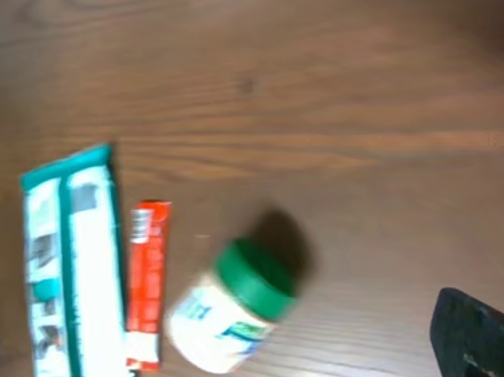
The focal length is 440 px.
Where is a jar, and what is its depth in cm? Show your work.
Location: (231, 306)
Opposite edges: (187, 358), (275, 258)
Apparent size = sqrt((275 - 187)^2 + (358 - 258)^2) = 133 px
True size: about 10.0 cm
Distance = focal length * true size / apparent size = 440 * 10.0 / 133 = 33.1 cm
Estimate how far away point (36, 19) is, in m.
0.572
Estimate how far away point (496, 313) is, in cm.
8.0
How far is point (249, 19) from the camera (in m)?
0.410
